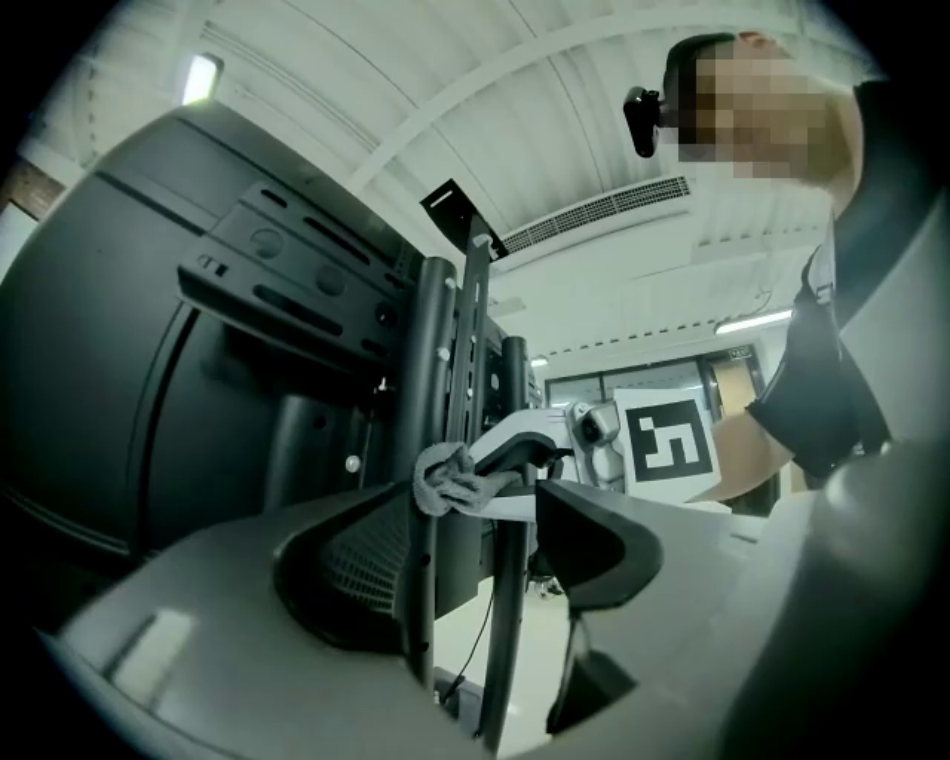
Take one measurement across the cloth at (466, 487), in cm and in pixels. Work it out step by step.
Physical size ≈ 4.9 cm
Opposite edges: (466, 446), (466, 514)
Apparent size = 514 - 446 = 68 px
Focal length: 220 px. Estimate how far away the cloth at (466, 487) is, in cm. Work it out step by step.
Depth = focal length * physical size / apparent size = 220 * 4.9 / 68 = 15.9 cm
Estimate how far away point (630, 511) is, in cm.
5.0
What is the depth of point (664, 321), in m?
2.46
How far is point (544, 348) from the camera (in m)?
3.50
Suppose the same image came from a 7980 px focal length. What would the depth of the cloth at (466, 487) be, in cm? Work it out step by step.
Depth = focal length * physical size / apparent size = 7980 * 4.9 / 68 = 575.0 cm
